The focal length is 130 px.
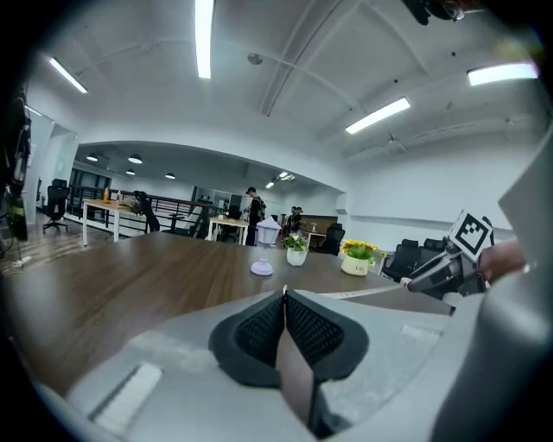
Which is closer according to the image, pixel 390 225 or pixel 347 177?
pixel 390 225

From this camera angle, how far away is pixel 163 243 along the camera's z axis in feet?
1.48

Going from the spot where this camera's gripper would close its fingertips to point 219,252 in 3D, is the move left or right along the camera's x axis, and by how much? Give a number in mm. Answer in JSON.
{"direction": "left", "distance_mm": 275}

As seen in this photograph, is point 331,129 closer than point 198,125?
No

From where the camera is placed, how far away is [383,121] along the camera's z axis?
5.464 ft

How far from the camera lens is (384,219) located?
2.53m

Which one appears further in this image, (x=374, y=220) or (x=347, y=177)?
(x=347, y=177)

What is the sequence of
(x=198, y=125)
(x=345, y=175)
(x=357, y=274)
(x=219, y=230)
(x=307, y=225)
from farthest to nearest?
1. (x=307, y=225)
2. (x=219, y=230)
3. (x=345, y=175)
4. (x=198, y=125)
5. (x=357, y=274)

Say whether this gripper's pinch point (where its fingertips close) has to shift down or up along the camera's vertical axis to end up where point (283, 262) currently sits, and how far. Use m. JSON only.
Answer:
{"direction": "down", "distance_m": 0.123}

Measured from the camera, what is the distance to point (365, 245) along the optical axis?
544 millimetres

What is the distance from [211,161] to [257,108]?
2.85 m

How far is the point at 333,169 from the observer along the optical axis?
3231mm

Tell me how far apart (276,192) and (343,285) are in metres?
5.19

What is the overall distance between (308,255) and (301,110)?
310.7 centimetres

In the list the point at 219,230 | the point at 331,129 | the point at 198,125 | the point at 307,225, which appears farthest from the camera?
the point at 307,225

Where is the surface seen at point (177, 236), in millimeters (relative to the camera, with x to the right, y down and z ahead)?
(-577, 66, 622)

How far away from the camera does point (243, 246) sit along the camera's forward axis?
2.400 ft

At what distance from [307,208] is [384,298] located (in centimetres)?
508.7

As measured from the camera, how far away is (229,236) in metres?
4.07

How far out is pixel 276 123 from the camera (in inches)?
104.33

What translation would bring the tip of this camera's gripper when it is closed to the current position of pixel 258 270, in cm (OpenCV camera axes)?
(-7.6, 9.7, 29.4)

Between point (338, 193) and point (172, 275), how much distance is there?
160.32 inches

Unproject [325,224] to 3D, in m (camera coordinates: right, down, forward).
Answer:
(1.512, 0.018, 4.204)

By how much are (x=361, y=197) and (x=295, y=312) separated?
374.6cm

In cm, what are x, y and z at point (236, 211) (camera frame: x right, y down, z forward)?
(-118.1, -33.7, 340.9)

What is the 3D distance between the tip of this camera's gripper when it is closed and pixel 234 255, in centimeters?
48.9

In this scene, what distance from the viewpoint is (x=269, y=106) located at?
90.18 inches
